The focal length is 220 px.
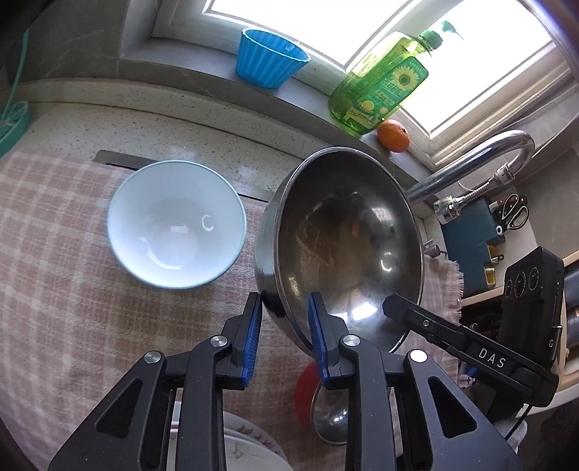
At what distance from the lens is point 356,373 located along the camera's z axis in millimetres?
61

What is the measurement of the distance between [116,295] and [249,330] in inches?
5.29

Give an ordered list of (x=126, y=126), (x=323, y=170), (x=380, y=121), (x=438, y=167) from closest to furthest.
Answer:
(x=323, y=170)
(x=126, y=126)
(x=380, y=121)
(x=438, y=167)

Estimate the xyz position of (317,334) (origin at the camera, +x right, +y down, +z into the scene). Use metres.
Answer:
(0.013, 0.039, 0.086)

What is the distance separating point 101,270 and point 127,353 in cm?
7.1

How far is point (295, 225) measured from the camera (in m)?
0.15

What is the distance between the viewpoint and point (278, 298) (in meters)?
0.09

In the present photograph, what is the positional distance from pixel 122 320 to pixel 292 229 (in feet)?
0.50

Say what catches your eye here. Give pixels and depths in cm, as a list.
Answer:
- large steel bowl (347, 246): 15.9 cm
- blue ribbed cup (269, 60): 20.6 cm
- orange (393, 134): 33.4 cm
- pale blue bowl (176, 225): 17.2 cm
- green soap bottle (380, 86): 23.5 cm
- red dish (306, 388): 15.6 cm

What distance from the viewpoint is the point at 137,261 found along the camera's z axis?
0.12 meters

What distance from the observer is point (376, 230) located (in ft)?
0.52

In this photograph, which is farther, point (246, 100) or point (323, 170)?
point (246, 100)

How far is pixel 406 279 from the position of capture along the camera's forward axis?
0.15m

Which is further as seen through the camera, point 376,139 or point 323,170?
point 376,139

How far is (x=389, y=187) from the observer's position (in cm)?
15.3

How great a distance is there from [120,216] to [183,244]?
61 mm

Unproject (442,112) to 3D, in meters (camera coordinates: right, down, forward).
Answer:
(0.396, -0.323, 0.389)

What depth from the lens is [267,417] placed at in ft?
0.52
